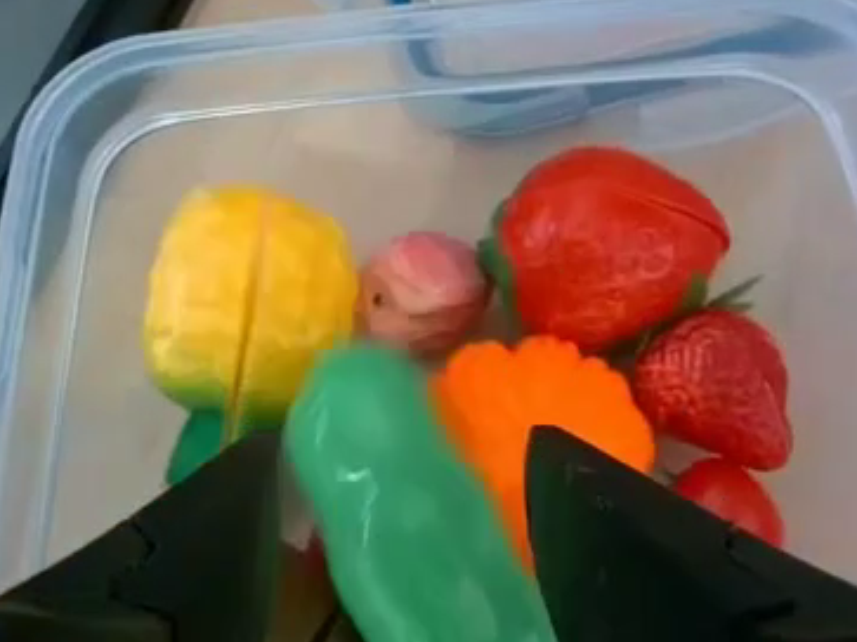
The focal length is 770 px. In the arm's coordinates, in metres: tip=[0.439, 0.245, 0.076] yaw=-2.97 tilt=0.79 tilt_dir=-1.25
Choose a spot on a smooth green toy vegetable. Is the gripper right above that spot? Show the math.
Smooth green toy vegetable: pixel (440, 595)
Where the gripper would land: (420, 497)
Offset right in the image ≈ 0.003 m
Offset up in the image ≈ -0.016 m
Image right, in the arm's axes = (cos(yaw), sin(yaw)) = (cos(-2.97), sin(-2.97)) = (-0.985, -0.171)
Image up, in the arm's axes = (-sin(yaw), cos(yaw)) = (0.171, -0.985)
Move = offset right × image right + offset up × image up = 0.003 × (-0.985, -0.171) + (-0.016) × (0.171, -0.985) = (-0.006, 0.015) m
New position = tip + move = (0.439, 0.245) + (-0.006, 0.015) = (0.433, 0.260) m
Distance to move = √((-0.006)² + 0.015²) = 0.016 m
Lined up (within 0.02 m)? 0.016 < 0.02, so yes
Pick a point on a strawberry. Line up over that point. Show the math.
Strawberry: pixel (707, 376)
Where the gripper would land: (420, 497)
Offset right in the image ≈ 0.057 m
Offset up in the image ≈ 0.027 m
Image right, in the arm's axes = (cos(yaw), sin(yaw)) = (cos(-2.97), sin(-2.97)) = (-0.985, -0.171)
Image up, in the arm's axes = (-sin(yaw), cos(yaw)) = (0.171, -0.985)
Move = offset right × image right + offset up × image up = 0.057 × (-0.985, -0.171) + 0.027 × (0.171, -0.985) = (-0.052, -0.036) m
New position = tip + move = (0.439, 0.245) + (-0.052, -0.036) = (0.387, 0.209) m
Distance to move = √((-0.052)² + (-0.036)²) = 0.063 m
Lined up to begin with (within 0.02 m)? 0.063 ≥ 0.02, so no
